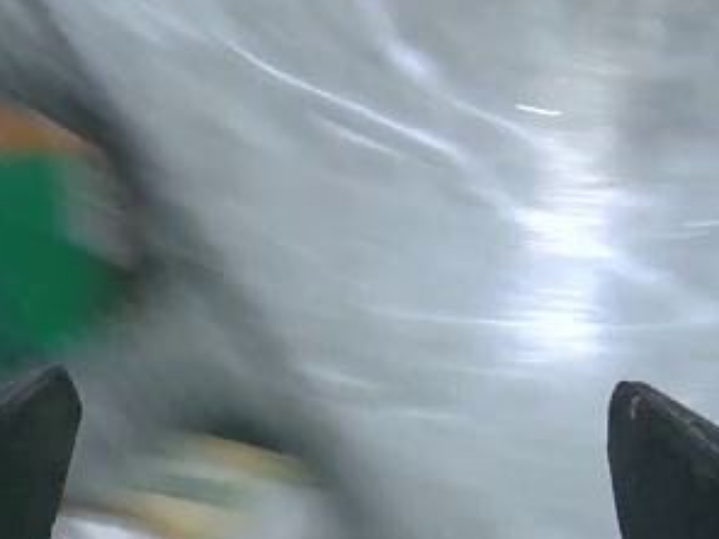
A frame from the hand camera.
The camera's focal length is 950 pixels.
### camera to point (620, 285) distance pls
about 15.6 in

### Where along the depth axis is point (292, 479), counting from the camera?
about 19.2 in

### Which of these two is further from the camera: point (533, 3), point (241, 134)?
point (241, 134)

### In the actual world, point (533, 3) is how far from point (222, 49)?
about 5.9 in

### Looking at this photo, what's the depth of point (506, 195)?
about 16.1 in

